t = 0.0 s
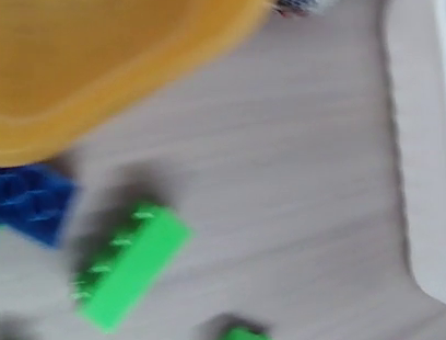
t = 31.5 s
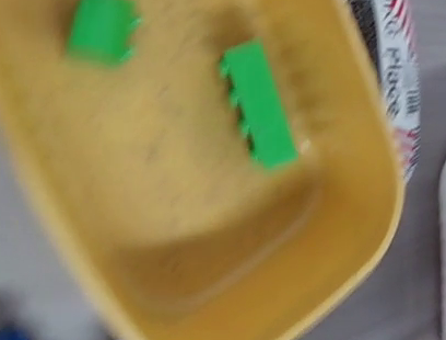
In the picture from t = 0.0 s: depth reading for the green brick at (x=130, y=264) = 8 inches.
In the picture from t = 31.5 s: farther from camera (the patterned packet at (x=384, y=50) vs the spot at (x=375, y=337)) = The spot at (x=375, y=337).
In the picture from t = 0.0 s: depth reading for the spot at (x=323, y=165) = 11 inches.
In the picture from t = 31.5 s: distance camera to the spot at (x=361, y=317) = 12 inches.
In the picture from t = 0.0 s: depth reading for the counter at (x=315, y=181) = 11 inches.
